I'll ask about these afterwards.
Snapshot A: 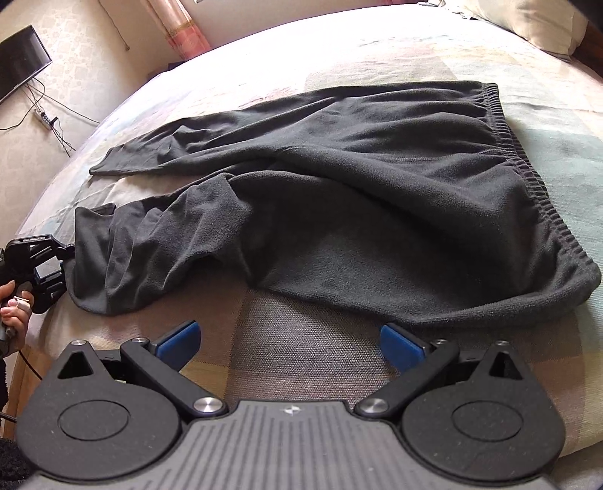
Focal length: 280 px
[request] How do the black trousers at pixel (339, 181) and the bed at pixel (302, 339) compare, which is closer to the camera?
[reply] the bed
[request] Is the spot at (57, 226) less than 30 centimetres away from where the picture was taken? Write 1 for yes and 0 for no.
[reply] 0
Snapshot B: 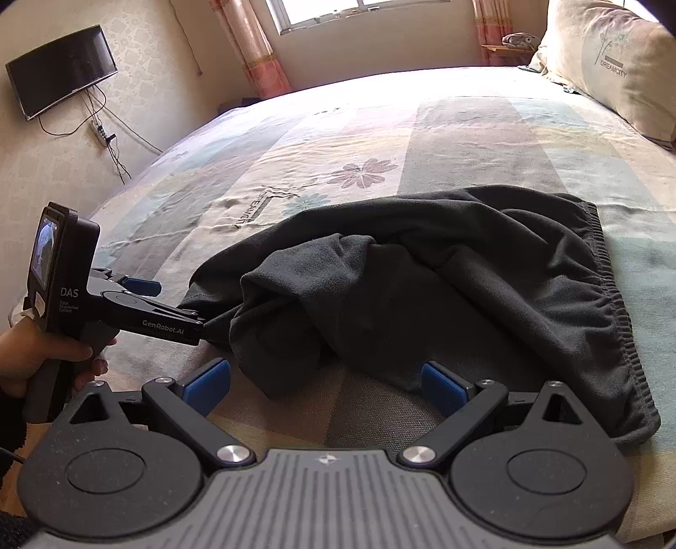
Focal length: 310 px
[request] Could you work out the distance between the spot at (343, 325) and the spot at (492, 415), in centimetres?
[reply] around 16.0 centimetres
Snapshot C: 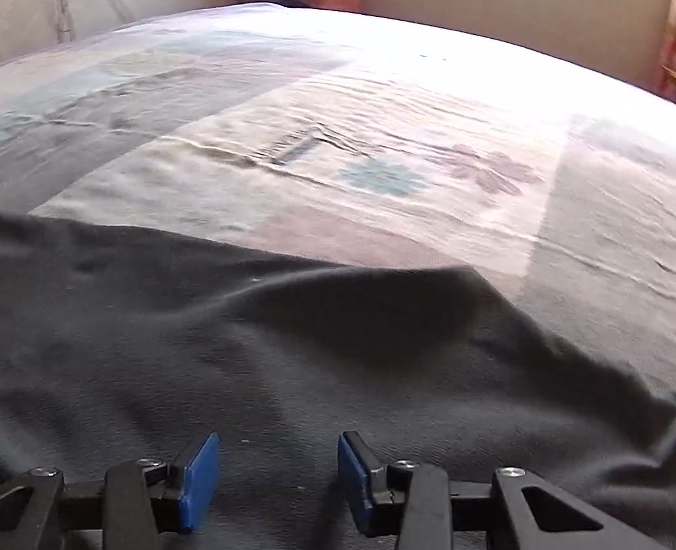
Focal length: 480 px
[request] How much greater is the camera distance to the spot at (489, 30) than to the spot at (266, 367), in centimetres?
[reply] around 198.8 centimetres
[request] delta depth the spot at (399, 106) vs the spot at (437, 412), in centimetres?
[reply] around 35.8 centimetres
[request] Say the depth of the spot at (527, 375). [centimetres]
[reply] around 21.4 centimetres
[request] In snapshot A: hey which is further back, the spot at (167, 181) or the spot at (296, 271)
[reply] the spot at (167, 181)
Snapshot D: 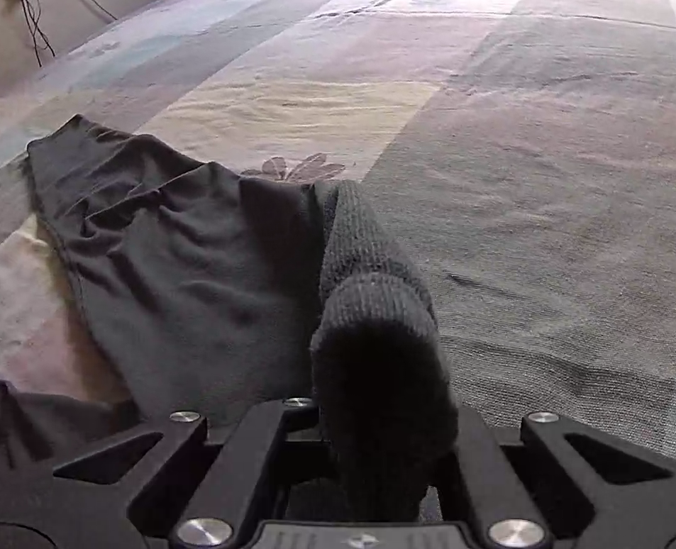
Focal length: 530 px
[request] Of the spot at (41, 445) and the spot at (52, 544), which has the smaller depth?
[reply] the spot at (52, 544)
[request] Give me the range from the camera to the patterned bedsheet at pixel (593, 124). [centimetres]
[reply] around 38.9 centimetres
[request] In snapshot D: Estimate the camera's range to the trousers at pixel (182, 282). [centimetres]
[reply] around 36.2 centimetres
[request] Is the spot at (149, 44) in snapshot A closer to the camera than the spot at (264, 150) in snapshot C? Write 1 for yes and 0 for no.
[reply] 0
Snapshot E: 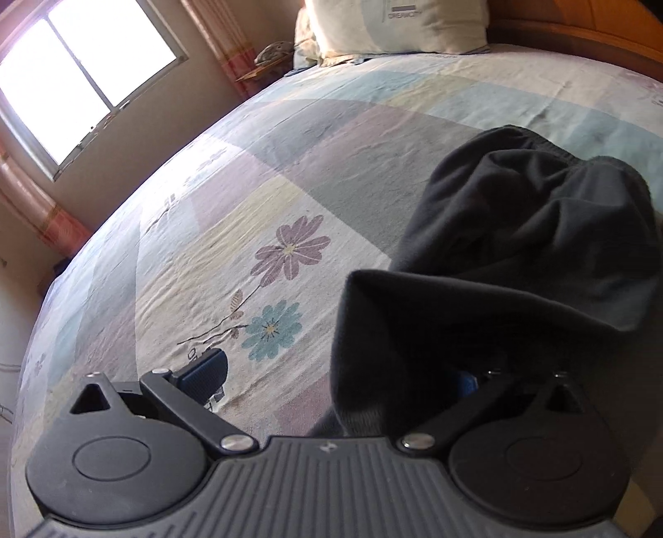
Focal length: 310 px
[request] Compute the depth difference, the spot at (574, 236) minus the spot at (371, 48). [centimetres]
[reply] around -59.2 centimetres
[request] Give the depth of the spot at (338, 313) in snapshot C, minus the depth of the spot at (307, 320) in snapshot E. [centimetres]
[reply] -6.5 centimetres
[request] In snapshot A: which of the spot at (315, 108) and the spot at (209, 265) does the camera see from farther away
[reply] the spot at (315, 108)
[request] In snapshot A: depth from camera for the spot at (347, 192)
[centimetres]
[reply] around 20.5 centimetres
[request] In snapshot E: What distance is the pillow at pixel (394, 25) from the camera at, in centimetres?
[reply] around 61.2 centimetres
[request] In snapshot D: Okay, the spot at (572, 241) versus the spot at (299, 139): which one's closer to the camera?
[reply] the spot at (572, 241)
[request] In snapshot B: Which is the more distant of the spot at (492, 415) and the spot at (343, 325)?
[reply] the spot at (343, 325)
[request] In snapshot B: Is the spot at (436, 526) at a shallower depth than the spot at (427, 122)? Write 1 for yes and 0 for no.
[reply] 1
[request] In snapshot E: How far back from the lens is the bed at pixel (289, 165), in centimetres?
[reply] around 51.2 centimetres
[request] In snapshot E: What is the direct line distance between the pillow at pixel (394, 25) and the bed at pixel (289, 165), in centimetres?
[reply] around 56.0 centimetres
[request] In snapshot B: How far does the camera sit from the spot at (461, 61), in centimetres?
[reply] around 174.1 centimetres
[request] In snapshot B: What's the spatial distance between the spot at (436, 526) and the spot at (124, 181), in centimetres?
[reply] around 222.1 centimetres
